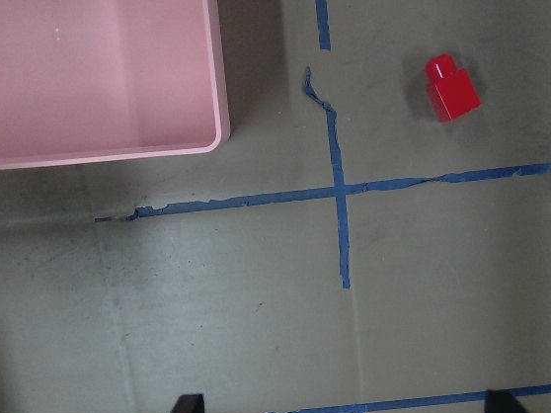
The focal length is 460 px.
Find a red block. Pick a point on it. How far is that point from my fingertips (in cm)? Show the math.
Where the fingertips would meet: pixel (341, 402), depth ≈ 16.0 cm
Red block: pixel (451, 86), depth ≈ 41.4 cm
Forward = object depth - fingertip depth = 41.4 - 16.0 = 25.4 cm
Right of the fingertips ≈ 11.8 cm
Down from the fingertips ≈ -19.3 cm
Straight-line distance = √(forward² + right² + down²) = √(25.4² + 11.8² + (-19.3)²) = 34.0 cm
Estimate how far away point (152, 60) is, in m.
0.435
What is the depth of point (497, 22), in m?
0.432
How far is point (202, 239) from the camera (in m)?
0.470
